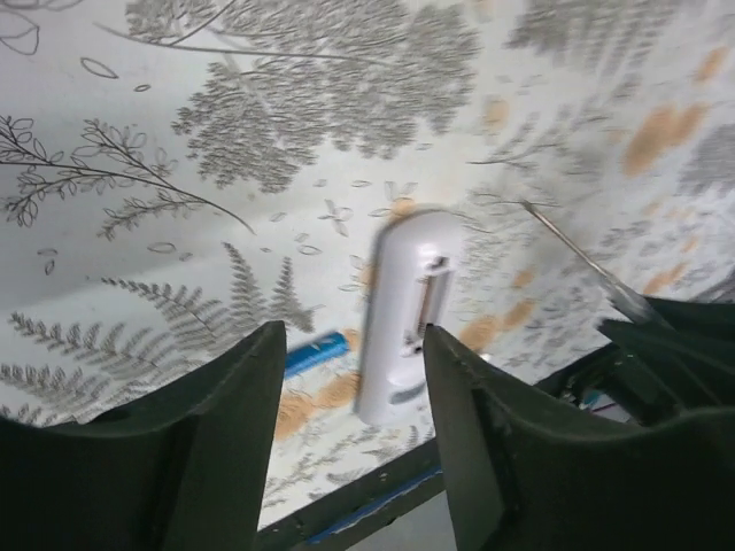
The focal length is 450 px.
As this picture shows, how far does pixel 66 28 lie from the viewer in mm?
112

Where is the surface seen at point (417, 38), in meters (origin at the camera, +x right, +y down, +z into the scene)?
(0.022, -0.088, 0.164)

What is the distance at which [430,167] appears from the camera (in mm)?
203

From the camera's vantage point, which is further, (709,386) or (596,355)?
(596,355)

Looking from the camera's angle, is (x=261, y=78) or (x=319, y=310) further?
(x=319, y=310)

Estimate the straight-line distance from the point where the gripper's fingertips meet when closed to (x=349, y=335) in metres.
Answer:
0.092

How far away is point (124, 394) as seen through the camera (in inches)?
7.24

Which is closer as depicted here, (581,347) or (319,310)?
(319,310)

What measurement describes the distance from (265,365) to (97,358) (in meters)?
0.084

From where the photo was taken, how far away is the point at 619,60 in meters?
0.230

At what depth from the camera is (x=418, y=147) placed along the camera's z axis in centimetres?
19.3

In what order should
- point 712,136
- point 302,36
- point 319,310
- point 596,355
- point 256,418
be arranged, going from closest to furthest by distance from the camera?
point 256,418
point 302,36
point 319,310
point 712,136
point 596,355

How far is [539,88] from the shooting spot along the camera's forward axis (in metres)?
0.211

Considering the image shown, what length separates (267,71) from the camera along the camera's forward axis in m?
0.143

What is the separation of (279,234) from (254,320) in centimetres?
4.3

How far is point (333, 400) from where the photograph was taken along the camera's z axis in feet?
0.873

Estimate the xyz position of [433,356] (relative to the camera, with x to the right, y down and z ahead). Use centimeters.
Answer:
(2.4, 2.4, 14.2)

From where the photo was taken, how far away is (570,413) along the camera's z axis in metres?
0.076

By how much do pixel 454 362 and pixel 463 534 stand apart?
39 mm

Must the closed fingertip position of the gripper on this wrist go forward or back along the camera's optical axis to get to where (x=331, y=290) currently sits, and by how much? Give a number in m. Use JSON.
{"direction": "forward", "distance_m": 0.065}

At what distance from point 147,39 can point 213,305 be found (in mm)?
98

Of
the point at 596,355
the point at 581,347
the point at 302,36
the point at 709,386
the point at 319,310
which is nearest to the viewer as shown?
the point at 302,36

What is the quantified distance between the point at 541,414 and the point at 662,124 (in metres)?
0.296

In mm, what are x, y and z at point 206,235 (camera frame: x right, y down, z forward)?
(-55, -16, 164)

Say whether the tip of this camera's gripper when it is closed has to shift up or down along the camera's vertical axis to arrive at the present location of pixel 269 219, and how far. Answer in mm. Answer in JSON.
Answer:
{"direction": "up", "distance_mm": 41}

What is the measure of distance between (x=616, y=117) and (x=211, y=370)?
0.868 ft

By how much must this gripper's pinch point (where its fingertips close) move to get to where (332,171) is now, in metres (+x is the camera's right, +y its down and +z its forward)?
(-0.009, -0.060, 0.027)
